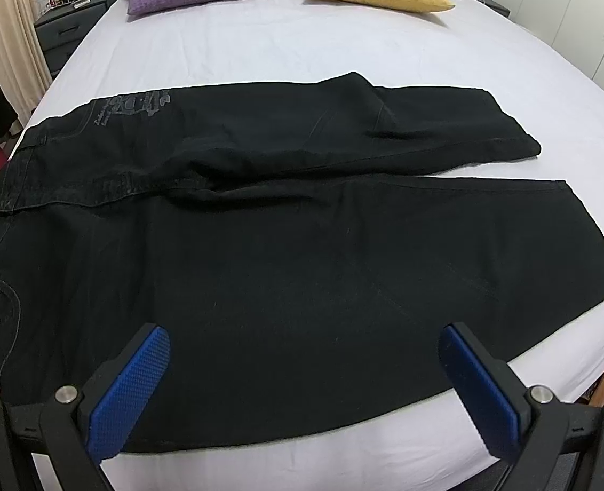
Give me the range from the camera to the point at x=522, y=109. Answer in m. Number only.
0.435
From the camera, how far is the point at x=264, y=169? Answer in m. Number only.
0.289
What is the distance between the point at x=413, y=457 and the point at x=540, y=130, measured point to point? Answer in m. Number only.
0.499
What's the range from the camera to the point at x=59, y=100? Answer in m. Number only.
0.390
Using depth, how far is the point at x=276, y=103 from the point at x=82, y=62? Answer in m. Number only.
0.459
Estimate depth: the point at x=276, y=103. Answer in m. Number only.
0.362
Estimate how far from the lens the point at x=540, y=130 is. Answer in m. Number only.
0.402
